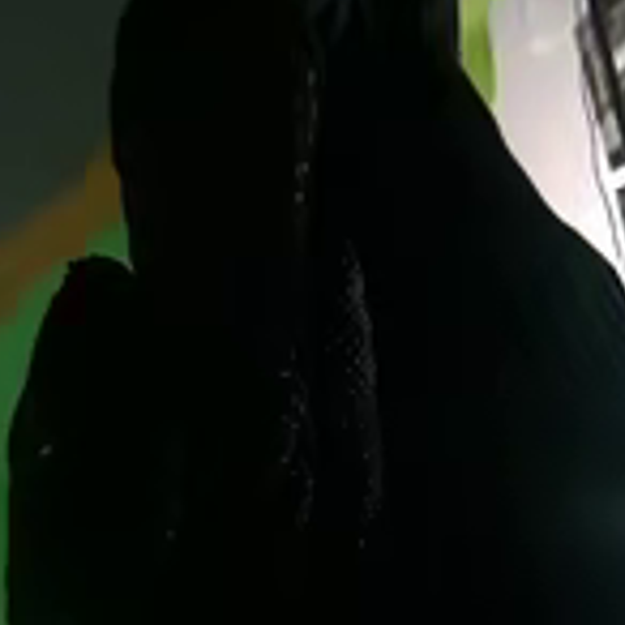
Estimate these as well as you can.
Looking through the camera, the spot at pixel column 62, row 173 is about 28.5 cm away.
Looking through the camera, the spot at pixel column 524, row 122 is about 286.4 cm away.
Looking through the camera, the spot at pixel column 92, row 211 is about 35.7 cm away.
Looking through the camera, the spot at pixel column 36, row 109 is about 22.7 cm away.
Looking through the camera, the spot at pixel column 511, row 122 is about 285.7 cm away.
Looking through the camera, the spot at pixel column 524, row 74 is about 282.4 cm away.
